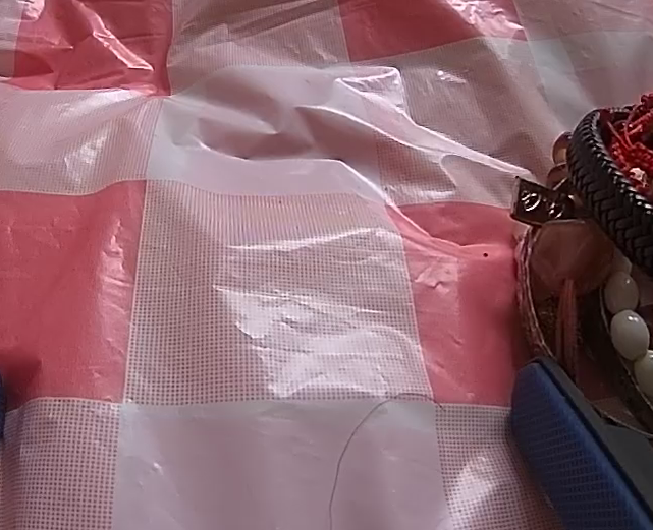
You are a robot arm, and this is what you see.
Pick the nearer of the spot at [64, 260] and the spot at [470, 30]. the spot at [64, 260]
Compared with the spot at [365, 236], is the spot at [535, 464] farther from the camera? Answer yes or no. no
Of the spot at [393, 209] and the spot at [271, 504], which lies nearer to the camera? the spot at [271, 504]
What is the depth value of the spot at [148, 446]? 10.2cm
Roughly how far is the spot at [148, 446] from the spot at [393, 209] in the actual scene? 7.9cm
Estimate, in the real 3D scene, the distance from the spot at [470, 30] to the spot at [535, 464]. 12.7cm
